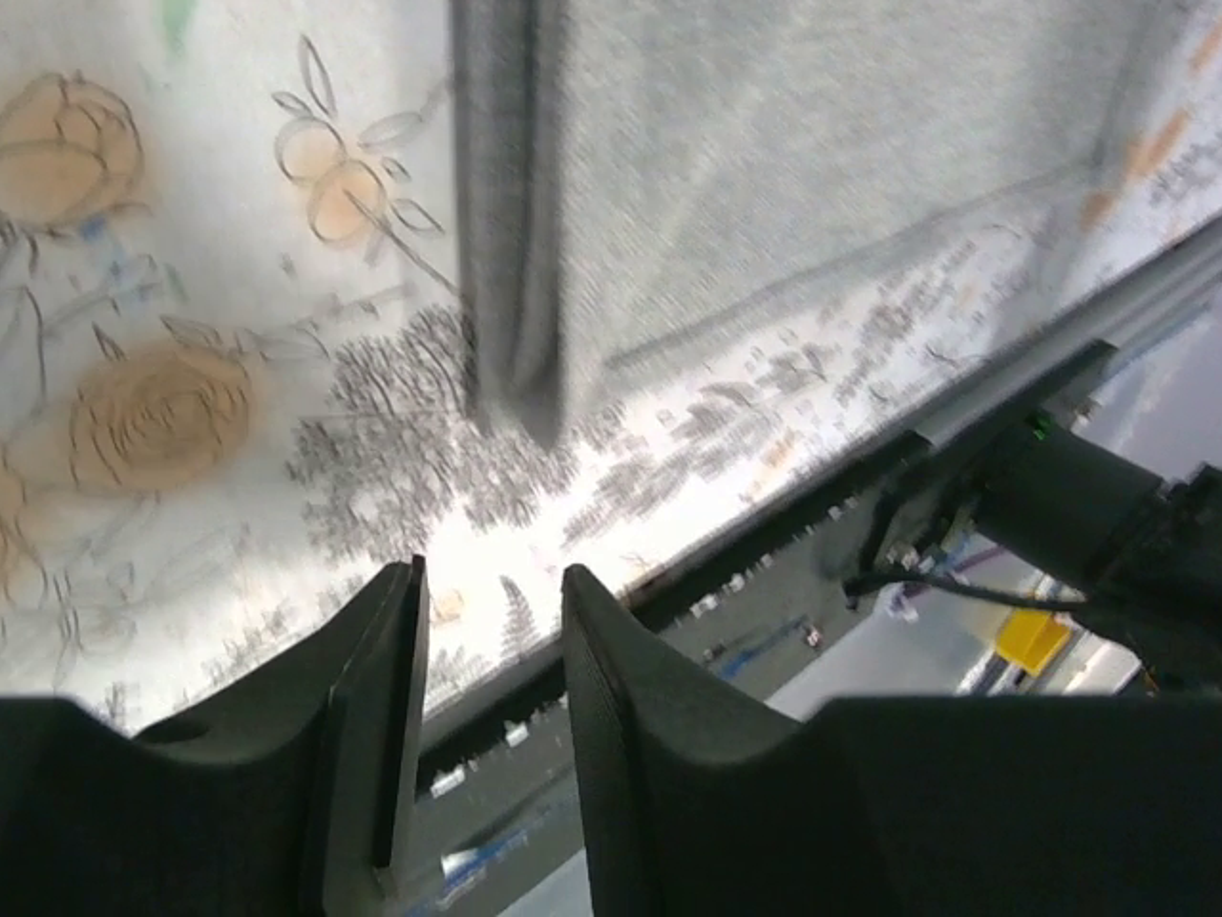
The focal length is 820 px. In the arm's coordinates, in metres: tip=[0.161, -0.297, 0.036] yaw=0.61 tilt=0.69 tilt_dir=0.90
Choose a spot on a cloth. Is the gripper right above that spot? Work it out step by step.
Cloth: at (730, 151)
Where the gripper would land: (408, 494)
Offset right in the image ≈ 0.082 m
Offset up in the image ≈ 0.053 m
Image right, in the arm's axes = (cos(yaw), sin(yaw)) = (cos(0.61), sin(0.61)) = (0.820, 0.573)
Image up, in the arm's axes = (-sin(yaw), cos(yaw)) = (-0.573, 0.820)
Move = offset right · image right + offset up · image up = 0.082 · (0.820, 0.573) + 0.053 · (-0.573, 0.820) = (0.037, 0.090) m
Goal = tip + move = (0.161, -0.297) + (0.037, 0.090) = (0.198, -0.207) m
Distance to move = √(0.037² + 0.090²) = 0.097 m
Lined up (within 0.02 m)? 0.097 ≥ 0.02, so no
